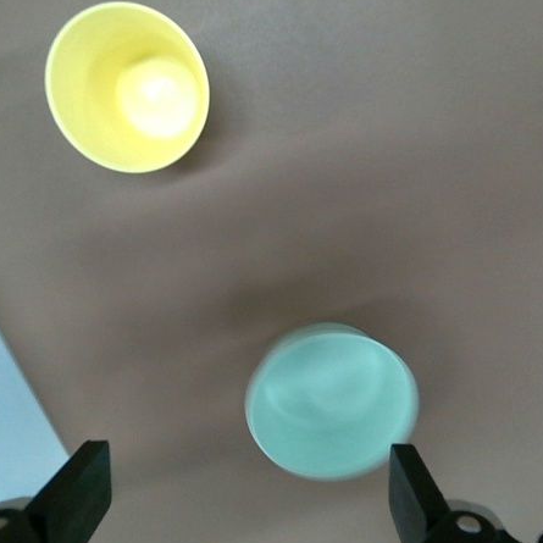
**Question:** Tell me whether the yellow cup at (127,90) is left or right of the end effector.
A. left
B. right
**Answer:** A

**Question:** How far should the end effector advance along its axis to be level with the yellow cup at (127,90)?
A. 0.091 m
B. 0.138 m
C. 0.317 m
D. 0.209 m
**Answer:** B

